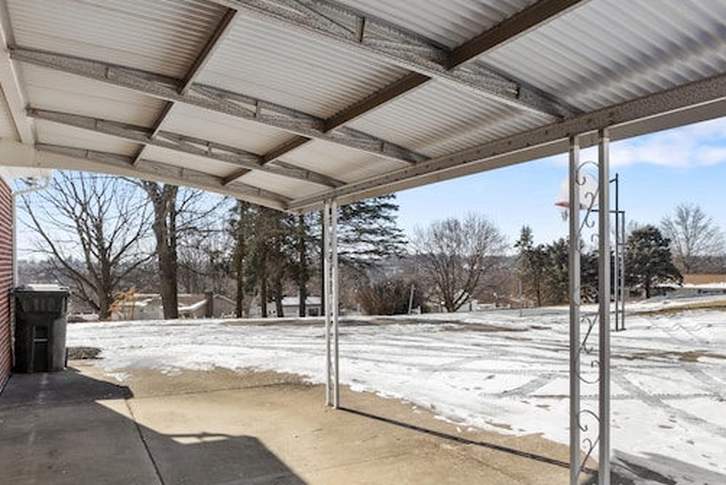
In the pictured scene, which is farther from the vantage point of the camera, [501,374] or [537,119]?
[501,374]

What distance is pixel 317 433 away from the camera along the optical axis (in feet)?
15.7

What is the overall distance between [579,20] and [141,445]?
4462 millimetres

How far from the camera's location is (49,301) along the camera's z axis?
7551 millimetres

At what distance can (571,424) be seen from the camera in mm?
3184

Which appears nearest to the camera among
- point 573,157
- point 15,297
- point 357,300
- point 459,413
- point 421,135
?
point 573,157

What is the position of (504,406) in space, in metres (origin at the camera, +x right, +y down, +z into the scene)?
(1.58, 1.83, 5.77)

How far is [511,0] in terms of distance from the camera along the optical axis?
2370 mm

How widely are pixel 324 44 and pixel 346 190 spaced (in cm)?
282

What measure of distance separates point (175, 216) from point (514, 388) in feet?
62.9

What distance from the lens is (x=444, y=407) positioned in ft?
18.8

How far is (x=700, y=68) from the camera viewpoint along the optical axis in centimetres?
245

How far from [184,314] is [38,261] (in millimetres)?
8298

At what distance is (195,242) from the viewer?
2500cm

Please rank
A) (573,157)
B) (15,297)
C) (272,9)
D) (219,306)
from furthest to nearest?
(219,306) → (15,297) → (573,157) → (272,9)

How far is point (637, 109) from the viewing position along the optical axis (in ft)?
9.12

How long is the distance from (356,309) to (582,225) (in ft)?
86.8

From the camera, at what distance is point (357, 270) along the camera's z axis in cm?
2603

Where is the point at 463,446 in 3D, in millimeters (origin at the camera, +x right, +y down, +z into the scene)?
(865, 1751, 4428)

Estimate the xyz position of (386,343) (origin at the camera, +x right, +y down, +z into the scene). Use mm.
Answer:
(502, 2099, 10810)

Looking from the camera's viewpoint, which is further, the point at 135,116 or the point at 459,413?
the point at 459,413

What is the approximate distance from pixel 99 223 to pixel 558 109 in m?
23.3

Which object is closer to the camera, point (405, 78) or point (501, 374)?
point (405, 78)
